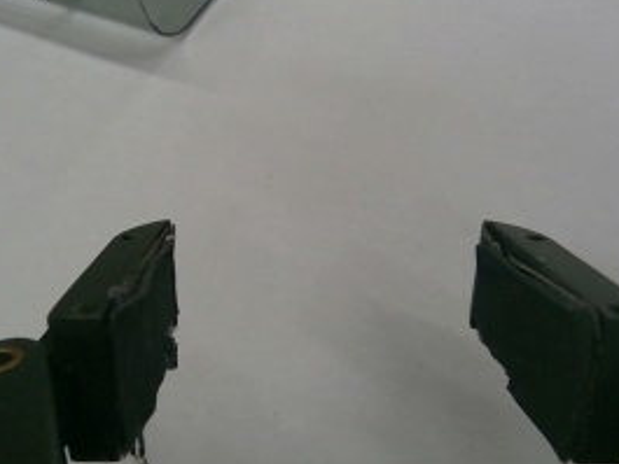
Compute the norm of the vector from the surface at (x=328, y=357) to the surface at (x=449, y=94). Give it in inches. Answer in a sentence.
Answer:
The distance from the surface at (x=328, y=357) to the surface at (x=449, y=94) is 3.8 inches.
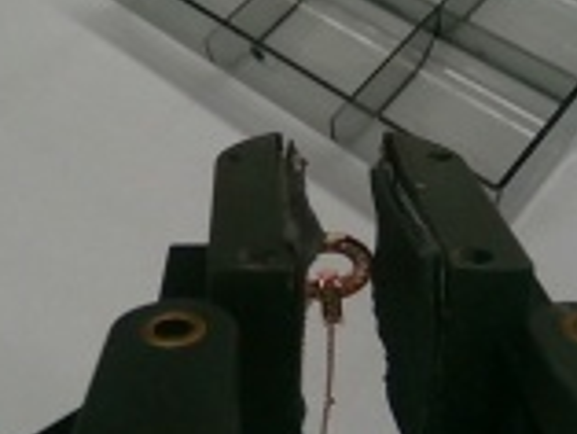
Compute the norm of the vector from the surface at (x=417, y=340) to the surface at (x=141, y=380). Give it in inches. Answer in a sentence.
Answer:
The distance from the surface at (x=417, y=340) to the surface at (x=141, y=380) is 1.2 inches.
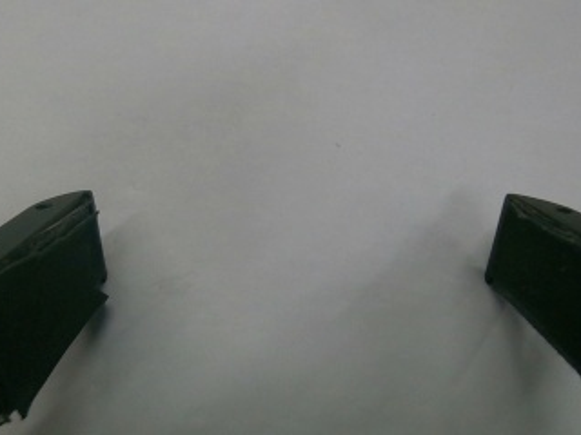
Compute the norm of the vector from the surface at (x=480, y=281) to the surface at (x=171, y=104). Give it in inches. Answer in a sentence.
Answer:
The distance from the surface at (x=480, y=281) to the surface at (x=171, y=104) is 4.9 inches.
